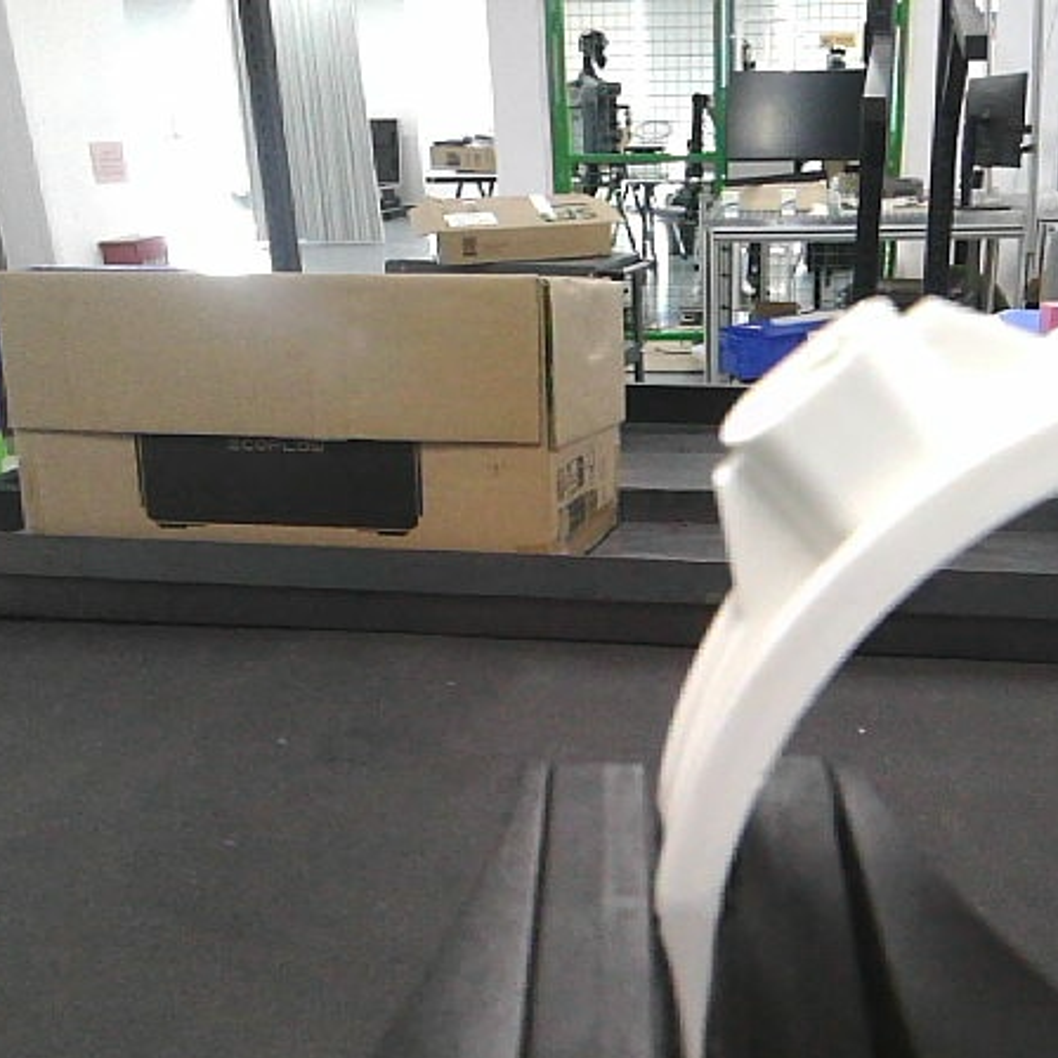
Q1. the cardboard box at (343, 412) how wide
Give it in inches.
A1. 8.5 in.

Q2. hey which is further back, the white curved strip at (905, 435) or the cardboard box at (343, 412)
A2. The cardboard box.

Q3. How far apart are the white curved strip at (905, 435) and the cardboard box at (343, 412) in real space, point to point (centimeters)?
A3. 90.2 cm.

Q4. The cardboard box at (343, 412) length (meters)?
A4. 0.514 m.

